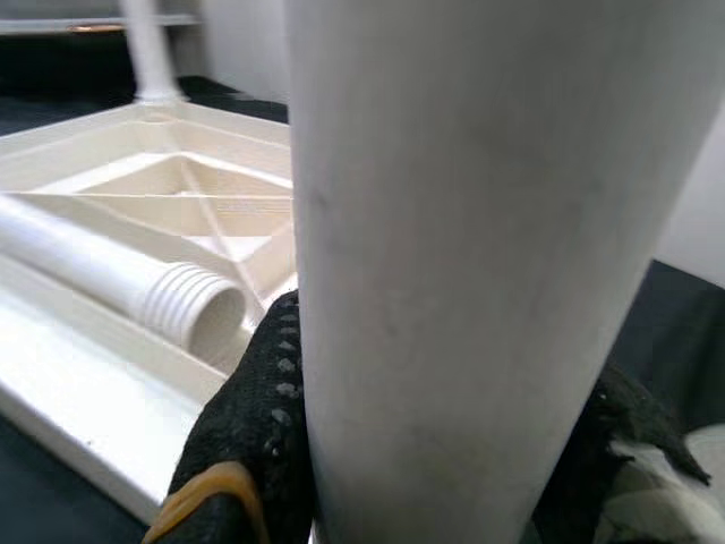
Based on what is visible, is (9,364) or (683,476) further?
(9,364)

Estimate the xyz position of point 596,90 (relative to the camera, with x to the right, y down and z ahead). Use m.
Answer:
(0.021, -0.016, 0.041)

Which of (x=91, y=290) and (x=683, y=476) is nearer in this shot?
(x=683, y=476)

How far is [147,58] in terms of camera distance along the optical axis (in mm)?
478

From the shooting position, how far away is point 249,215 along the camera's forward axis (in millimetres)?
323

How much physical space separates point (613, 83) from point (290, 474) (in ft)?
0.183

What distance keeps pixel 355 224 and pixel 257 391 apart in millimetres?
27

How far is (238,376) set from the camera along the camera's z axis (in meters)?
0.065

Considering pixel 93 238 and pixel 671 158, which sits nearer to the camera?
pixel 671 158

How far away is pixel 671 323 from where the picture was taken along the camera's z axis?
0.289 metres

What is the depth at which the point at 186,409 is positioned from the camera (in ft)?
0.629

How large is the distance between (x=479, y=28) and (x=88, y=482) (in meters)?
0.224

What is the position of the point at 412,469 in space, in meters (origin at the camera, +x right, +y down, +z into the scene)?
(0.006, 0.024, 0.054)

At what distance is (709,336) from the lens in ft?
0.921

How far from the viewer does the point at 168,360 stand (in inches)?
7.71

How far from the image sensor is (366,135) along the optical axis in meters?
0.047

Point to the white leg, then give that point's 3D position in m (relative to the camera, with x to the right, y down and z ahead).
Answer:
(452, 260), at (0.010, -0.001, 0.049)

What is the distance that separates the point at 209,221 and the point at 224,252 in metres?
0.043
